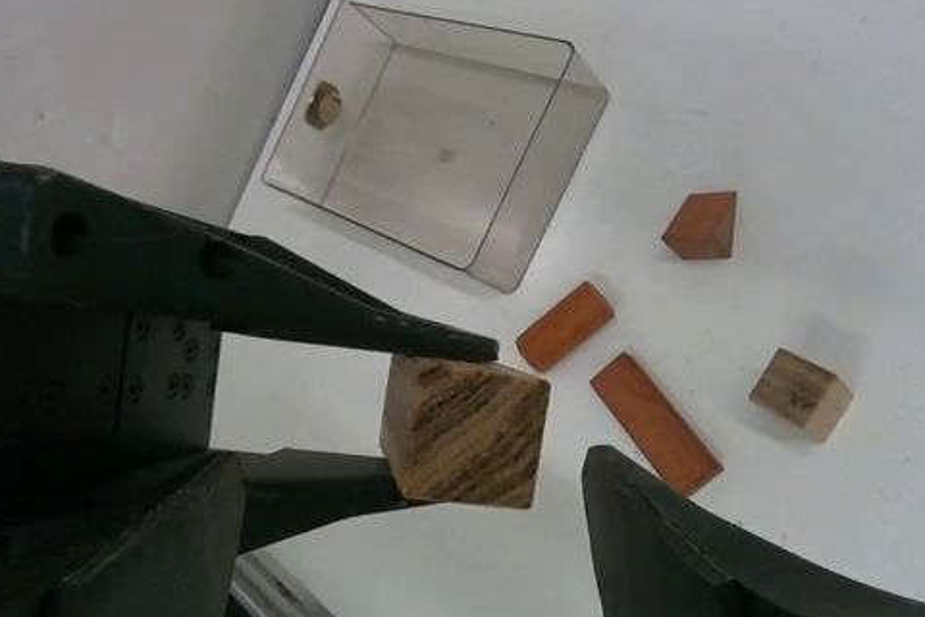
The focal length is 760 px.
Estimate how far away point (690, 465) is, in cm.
42.3
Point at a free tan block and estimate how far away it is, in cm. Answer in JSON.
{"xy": [463, 421], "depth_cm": 16.7}
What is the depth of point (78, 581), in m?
0.084
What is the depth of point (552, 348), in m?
0.477
